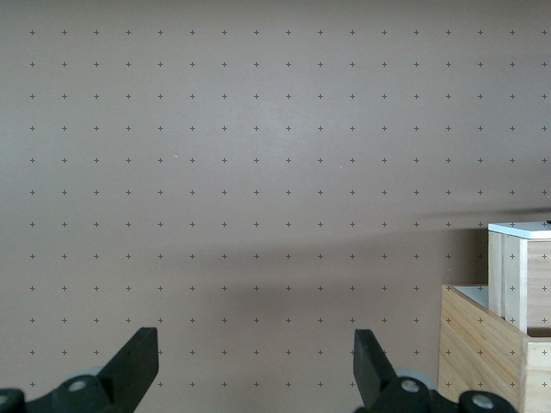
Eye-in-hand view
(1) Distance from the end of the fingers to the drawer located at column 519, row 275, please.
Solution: It measures 0.376 meters.
